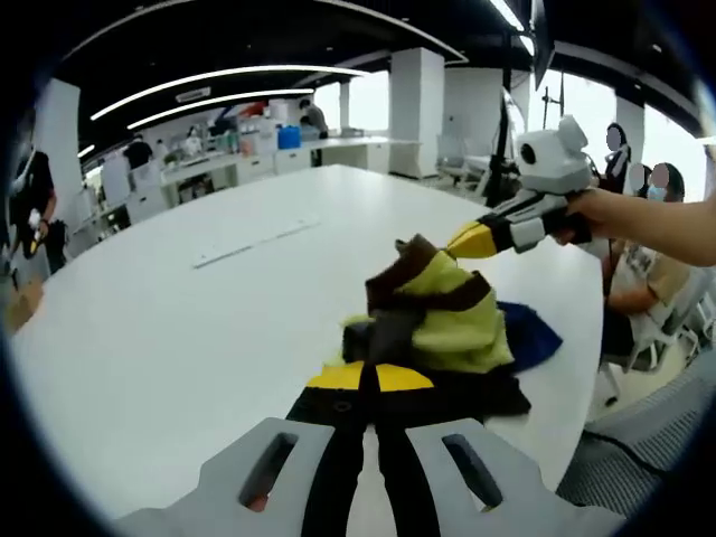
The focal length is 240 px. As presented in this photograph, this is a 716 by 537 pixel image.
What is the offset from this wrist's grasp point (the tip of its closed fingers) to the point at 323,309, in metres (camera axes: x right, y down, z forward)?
(-0.052, 0.006, 0.166)

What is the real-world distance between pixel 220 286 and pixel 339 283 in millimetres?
191

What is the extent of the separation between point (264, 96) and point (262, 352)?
7.227m

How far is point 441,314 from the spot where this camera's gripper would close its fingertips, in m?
0.064

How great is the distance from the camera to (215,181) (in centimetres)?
374.5

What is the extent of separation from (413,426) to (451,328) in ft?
0.329

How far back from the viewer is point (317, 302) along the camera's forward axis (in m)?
0.300

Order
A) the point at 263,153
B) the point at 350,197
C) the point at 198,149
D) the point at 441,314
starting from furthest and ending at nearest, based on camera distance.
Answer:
the point at 198,149 > the point at 263,153 > the point at 350,197 > the point at 441,314

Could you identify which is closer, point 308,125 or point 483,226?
point 483,226

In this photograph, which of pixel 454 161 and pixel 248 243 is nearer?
pixel 248 243

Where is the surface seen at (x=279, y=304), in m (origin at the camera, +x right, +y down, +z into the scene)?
(-0.116, 0.054, 0.294)

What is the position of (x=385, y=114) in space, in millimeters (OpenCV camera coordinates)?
(384, -3258, 4459)

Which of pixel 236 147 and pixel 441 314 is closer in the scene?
pixel 441 314

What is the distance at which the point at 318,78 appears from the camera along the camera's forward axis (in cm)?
495.7

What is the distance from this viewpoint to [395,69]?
3403 millimetres

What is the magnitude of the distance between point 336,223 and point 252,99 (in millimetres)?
6894

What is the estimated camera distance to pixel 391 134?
13.536 ft

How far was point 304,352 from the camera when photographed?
0.233 metres

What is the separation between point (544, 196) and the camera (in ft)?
0.638

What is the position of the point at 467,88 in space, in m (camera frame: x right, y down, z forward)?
(1.978, -3.483, 3.478)

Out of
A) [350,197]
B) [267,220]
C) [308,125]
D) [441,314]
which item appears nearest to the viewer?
[441,314]

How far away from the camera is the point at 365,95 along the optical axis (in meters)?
4.628

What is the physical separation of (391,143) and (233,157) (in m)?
2.126

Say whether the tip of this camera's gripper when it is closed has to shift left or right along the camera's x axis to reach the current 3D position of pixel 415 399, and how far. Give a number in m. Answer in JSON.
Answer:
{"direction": "right", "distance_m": 0.020}

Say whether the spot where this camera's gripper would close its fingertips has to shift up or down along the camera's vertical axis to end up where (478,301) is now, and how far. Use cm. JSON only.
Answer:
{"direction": "up", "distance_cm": 2.4}

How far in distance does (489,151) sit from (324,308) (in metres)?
4.665

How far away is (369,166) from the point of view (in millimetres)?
2963
